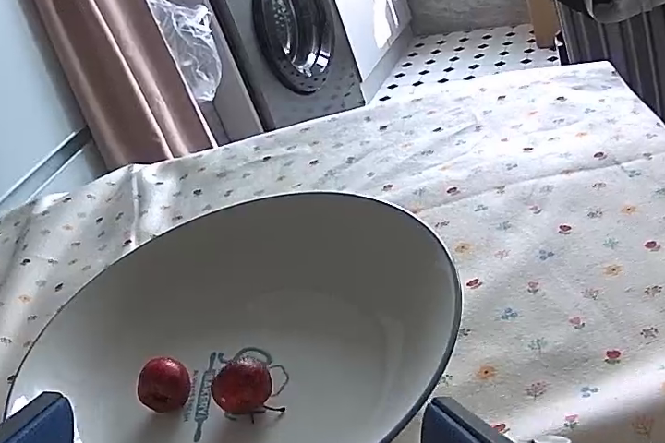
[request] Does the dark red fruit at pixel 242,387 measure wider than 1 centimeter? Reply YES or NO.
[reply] YES
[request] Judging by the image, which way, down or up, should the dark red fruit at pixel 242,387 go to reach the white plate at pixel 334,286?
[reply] up
